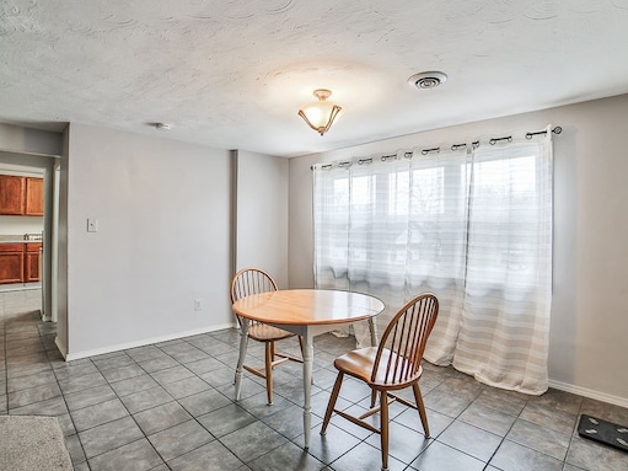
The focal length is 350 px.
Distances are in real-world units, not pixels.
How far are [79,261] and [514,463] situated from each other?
3757 mm

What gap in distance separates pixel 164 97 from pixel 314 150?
2.12 m

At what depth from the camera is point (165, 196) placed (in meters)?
3.88

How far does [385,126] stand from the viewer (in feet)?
10.9

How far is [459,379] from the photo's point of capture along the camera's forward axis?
9.80 feet

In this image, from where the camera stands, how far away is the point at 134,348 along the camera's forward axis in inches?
144

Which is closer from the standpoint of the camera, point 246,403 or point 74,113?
point 246,403

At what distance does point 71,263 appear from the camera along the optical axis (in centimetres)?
330

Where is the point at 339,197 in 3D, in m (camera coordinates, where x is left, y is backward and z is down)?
(-0.32, -4.19, -0.46)

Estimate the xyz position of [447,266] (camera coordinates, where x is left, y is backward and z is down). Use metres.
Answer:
(-1.27, -3.28, 0.29)

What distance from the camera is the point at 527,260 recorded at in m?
2.79

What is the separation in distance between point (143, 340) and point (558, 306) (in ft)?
12.9

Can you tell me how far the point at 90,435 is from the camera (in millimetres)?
2130

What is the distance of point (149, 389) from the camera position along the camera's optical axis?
2.75m

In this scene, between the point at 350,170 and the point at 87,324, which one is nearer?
the point at 87,324

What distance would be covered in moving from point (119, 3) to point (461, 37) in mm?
1601

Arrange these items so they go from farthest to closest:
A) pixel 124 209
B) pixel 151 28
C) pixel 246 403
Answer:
pixel 124 209 > pixel 246 403 > pixel 151 28

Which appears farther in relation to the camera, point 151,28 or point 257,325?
point 257,325

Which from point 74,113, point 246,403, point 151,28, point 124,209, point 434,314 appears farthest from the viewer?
point 124,209

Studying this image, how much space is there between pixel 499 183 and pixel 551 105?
2.25 feet

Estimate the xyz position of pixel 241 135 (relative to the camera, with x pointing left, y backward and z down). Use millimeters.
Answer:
(771, -3698, -1067)

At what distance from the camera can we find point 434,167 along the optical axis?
132 inches

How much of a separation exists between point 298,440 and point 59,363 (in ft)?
8.28
